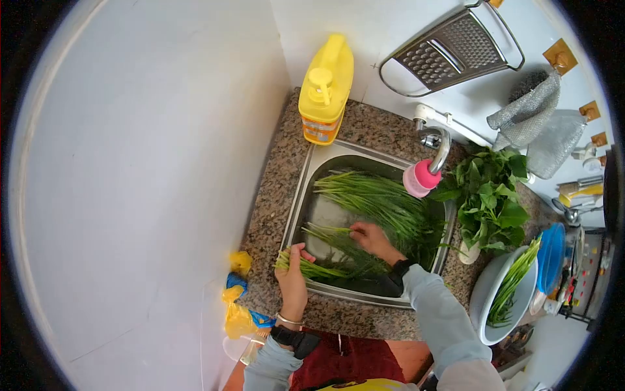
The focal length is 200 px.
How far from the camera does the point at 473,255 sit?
40.7cm

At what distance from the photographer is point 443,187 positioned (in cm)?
44.0

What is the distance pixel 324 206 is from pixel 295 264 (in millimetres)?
243

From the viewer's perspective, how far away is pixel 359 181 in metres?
0.561

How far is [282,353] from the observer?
0.283 m

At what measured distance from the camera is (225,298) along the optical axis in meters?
0.382

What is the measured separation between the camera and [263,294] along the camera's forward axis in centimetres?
42.2

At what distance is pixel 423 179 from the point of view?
0.796 feet

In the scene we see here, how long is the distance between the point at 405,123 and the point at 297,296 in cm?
46.4

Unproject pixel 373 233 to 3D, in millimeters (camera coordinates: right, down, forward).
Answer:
(140, 91, 462)

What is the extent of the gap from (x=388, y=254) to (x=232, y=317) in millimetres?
424

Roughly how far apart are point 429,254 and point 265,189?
0.465 metres

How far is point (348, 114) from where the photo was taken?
1.472 ft

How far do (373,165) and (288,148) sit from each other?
0.256 metres

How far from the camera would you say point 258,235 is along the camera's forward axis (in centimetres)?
42.8

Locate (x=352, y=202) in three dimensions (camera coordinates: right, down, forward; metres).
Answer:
(0.108, 0.018, 0.570)

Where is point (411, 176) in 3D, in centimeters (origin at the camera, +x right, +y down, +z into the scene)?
(13.8, -2.9, 26.3)
